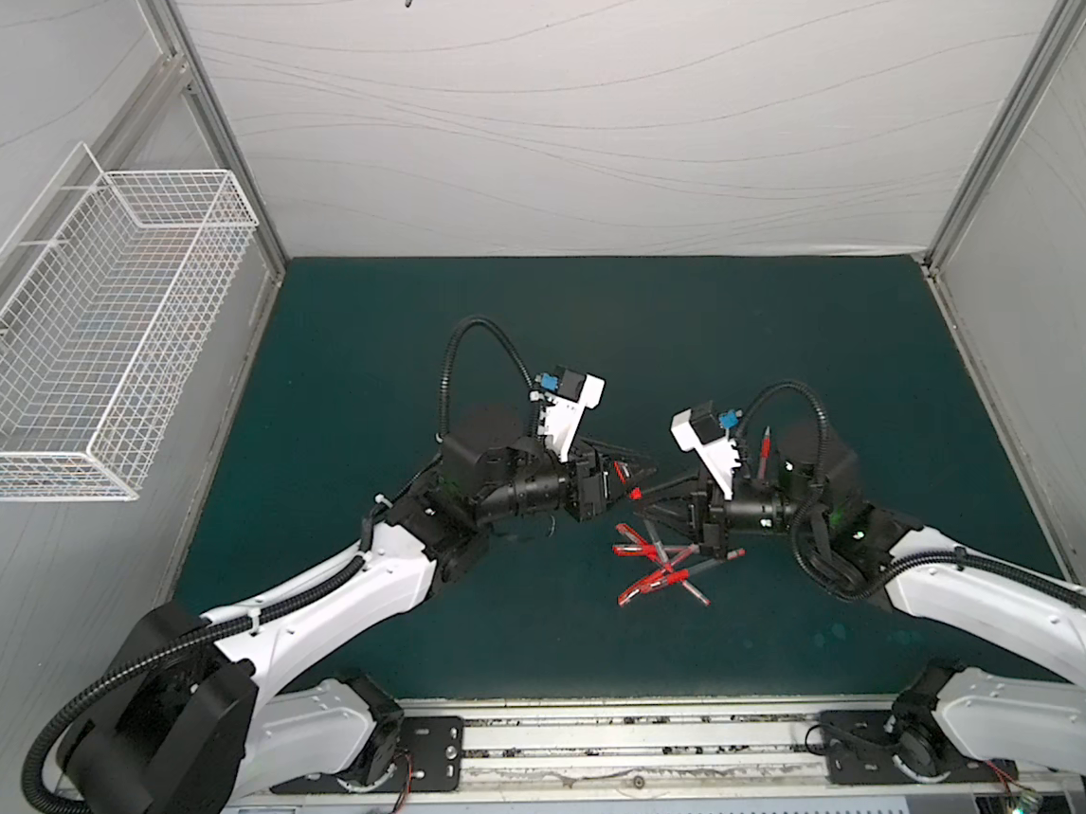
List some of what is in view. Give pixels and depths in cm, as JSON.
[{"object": "aluminium base rail", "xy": [533, 755], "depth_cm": 76.3}, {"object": "white wire basket", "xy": [57, 375], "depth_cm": 69.0}]
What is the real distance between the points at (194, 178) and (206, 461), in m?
0.470
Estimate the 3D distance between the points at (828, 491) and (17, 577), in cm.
78.7
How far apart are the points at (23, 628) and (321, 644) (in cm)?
42.3
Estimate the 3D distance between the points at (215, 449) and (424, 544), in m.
0.620
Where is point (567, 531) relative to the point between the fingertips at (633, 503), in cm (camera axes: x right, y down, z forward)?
-7.1, 1.7, -4.1
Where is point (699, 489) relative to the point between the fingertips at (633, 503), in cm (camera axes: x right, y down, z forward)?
6.4, -2.7, -4.8
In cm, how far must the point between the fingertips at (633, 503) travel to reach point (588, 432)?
11.3
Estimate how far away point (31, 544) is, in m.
0.701
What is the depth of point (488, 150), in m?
1.092
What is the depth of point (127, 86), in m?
0.869
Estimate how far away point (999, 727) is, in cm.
58.5
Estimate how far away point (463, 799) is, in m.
0.730
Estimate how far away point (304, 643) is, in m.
0.475
